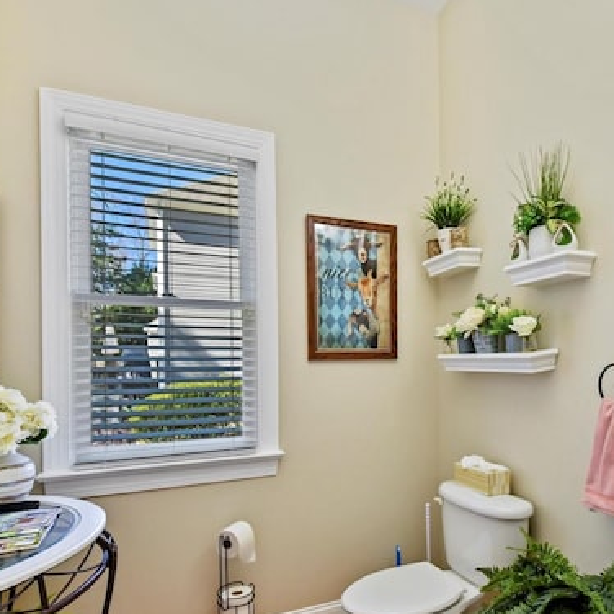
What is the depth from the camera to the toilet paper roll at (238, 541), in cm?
196.2
